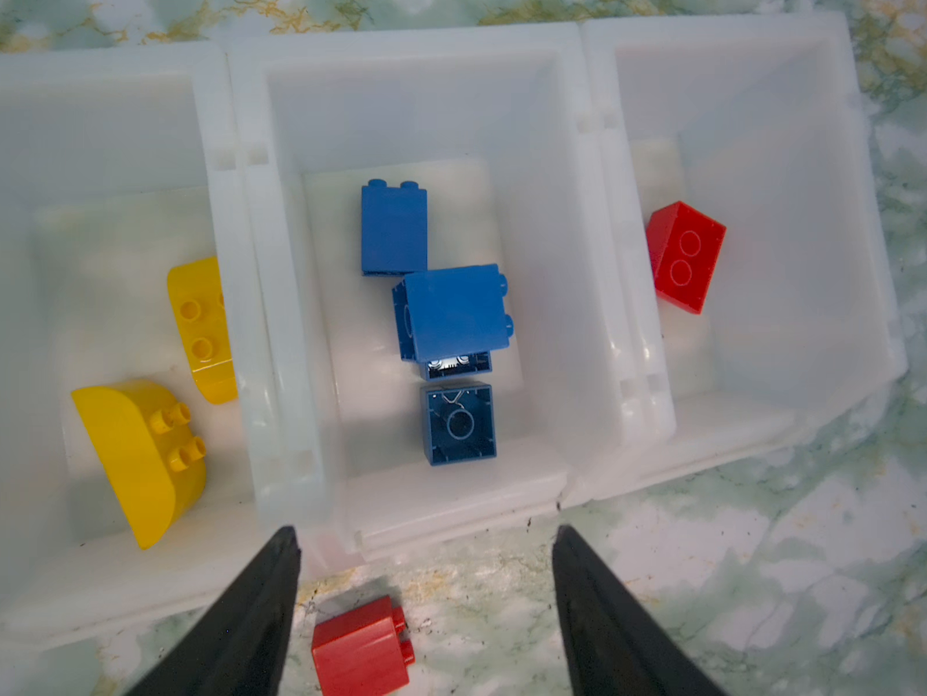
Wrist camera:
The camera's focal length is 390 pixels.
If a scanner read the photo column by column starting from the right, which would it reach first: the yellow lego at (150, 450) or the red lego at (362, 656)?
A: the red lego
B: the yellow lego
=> A
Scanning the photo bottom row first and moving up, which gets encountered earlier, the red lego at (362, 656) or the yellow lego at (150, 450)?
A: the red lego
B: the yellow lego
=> A
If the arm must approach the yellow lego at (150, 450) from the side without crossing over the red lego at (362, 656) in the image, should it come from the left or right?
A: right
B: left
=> B
